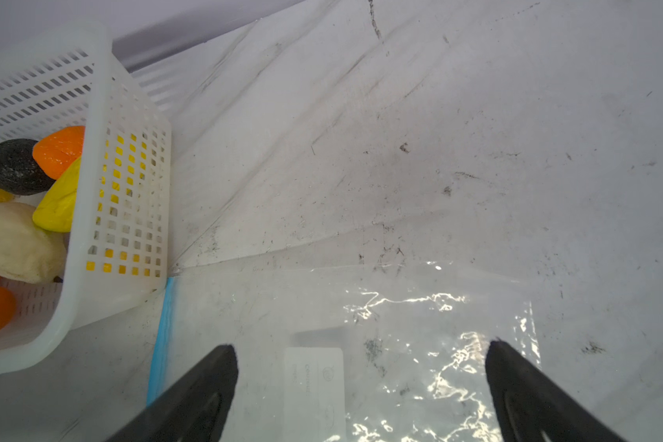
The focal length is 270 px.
Euclidean distance, fingertips → the bright yellow elongated fruit at 54,211 (millimeters)? Roughly is fine. Answer in JSON.
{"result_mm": 341}

sideways and vertical correction to aim the gripper at the white perforated basket at 57,82 (millimeters)? Roughly is fine. Answer in JSON. Count left and down as positive.
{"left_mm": 297, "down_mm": -72}

what's the forward distance to the white perforated basket at 57,82 from the fingertips along the gripper's pointing direction
(Unit: millimeters) Roughly is fine. Answer in JSON.
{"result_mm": 229}

